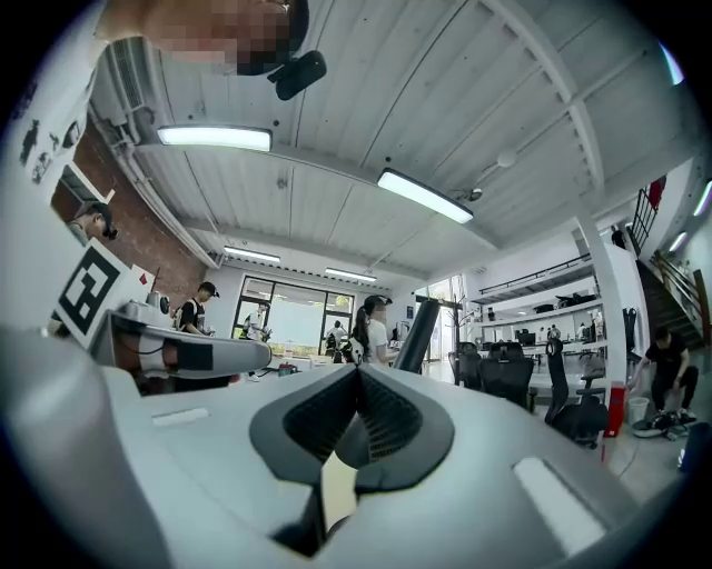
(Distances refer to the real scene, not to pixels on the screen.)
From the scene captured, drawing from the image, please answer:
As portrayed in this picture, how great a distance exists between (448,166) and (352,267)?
2645 millimetres

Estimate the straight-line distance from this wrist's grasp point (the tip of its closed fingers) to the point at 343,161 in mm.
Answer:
1721

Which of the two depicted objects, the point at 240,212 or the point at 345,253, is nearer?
the point at 240,212

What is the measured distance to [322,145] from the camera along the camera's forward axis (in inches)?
47.76

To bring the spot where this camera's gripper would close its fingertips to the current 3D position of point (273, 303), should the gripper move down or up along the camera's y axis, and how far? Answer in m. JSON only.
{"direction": "down", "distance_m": 0.450}

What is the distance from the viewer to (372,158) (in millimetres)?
1322

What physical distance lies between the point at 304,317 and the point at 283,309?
54.7 centimetres

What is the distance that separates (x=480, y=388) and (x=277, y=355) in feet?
12.86

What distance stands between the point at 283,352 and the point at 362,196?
3709mm

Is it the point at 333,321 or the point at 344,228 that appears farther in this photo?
the point at 333,321

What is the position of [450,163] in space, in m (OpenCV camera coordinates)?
(0.831, -1.096, 1.245)

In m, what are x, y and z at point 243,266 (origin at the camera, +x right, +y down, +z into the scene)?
(-2.887, -0.422, 3.691)

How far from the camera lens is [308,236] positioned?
2.64m

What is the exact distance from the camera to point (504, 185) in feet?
4.18

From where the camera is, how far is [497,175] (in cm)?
120.2

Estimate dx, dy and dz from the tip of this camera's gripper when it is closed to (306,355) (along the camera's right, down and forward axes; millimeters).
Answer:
(-1270, 1689, 3683)

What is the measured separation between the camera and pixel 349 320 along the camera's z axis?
4.30 meters

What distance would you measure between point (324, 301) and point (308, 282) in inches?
24.56

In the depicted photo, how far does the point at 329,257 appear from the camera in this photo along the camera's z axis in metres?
2.92

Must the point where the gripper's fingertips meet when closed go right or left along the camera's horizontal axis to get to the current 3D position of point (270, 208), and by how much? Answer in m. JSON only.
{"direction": "left", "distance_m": 1.189}

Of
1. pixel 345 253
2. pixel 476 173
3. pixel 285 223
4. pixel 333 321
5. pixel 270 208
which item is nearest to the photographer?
pixel 476 173

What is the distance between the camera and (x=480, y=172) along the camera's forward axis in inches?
48.99

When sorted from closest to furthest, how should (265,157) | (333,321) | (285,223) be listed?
1. (265,157)
2. (285,223)
3. (333,321)

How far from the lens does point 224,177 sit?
57.84 inches

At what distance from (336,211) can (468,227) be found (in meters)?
1.71

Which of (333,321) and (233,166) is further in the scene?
(333,321)

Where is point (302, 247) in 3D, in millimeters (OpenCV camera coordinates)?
(-985, -618, 2777)
